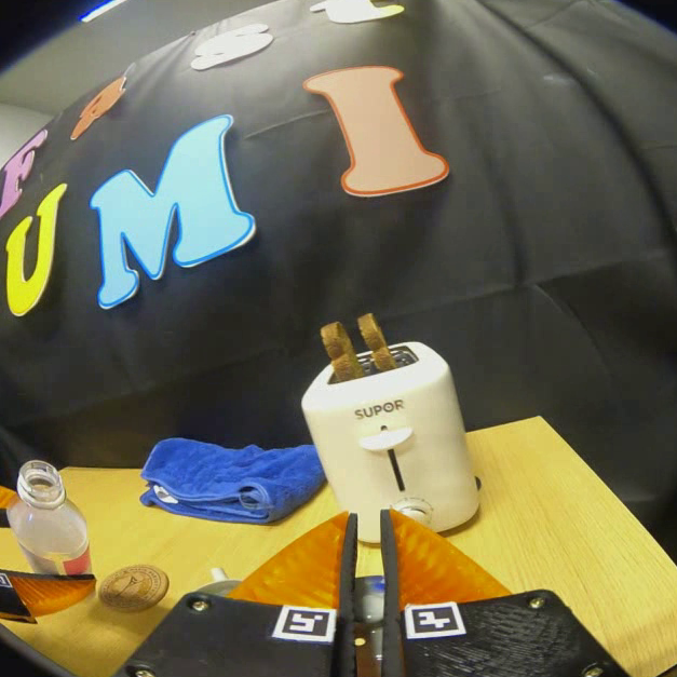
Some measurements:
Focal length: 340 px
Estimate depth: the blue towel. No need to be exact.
The camera is 452 mm from the blue towel.
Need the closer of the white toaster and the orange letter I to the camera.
Going with the white toaster.
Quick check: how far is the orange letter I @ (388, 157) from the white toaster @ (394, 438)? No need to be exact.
451 mm
